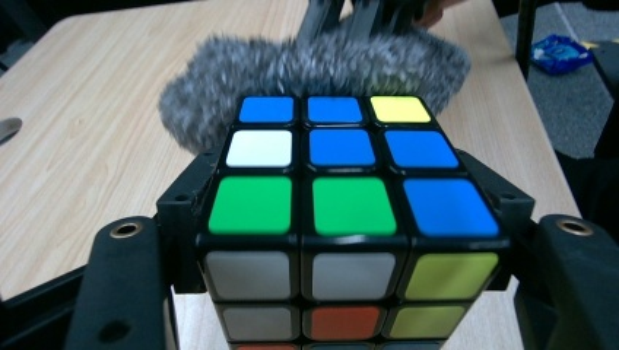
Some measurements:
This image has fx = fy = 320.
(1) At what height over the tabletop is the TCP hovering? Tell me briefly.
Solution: The fingertips are 0.098 meters off the tabletop.
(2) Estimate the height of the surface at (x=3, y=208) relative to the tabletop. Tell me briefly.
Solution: Measured up from the tabletop, the surface at (x=3, y=208) is at 0.000 meters.
